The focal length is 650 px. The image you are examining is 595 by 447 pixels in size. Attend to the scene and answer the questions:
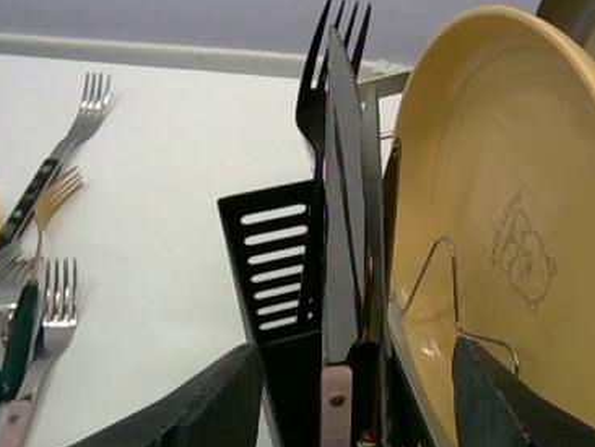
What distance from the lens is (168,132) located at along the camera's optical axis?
1.848 ft

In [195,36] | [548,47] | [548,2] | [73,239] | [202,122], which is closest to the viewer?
[548,47]

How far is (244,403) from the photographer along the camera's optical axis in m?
0.13

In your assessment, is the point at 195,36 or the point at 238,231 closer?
the point at 238,231

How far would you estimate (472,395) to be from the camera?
4.24 inches

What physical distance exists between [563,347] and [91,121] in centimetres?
46.4

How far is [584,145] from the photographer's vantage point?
0.21m

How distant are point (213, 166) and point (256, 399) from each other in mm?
402

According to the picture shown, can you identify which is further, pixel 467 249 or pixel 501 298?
pixel 467 249

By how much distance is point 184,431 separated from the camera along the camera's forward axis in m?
0.09

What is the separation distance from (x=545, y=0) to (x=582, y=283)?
0.15 meters

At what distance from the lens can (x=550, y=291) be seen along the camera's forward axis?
0.25 meters

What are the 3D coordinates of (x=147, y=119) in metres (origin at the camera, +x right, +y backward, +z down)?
(-0.127, -0.579, -0.088)

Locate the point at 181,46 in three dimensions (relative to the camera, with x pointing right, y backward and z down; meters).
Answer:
(-0.112, -0.664, -0.173)

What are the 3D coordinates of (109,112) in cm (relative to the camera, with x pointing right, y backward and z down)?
(-16.1, -59.1, -9.5)

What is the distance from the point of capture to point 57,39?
69.8cm

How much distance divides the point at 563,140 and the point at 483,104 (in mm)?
56

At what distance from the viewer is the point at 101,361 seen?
41.8 cm

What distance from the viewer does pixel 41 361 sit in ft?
1.38

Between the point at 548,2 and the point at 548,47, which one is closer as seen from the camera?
the point at 548,47

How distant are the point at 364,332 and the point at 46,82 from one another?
518 millimetres

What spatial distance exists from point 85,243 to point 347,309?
32.7 cm

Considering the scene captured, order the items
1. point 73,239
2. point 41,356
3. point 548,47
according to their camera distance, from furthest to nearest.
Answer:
point 73,239 → point 41,356 → point 548,47
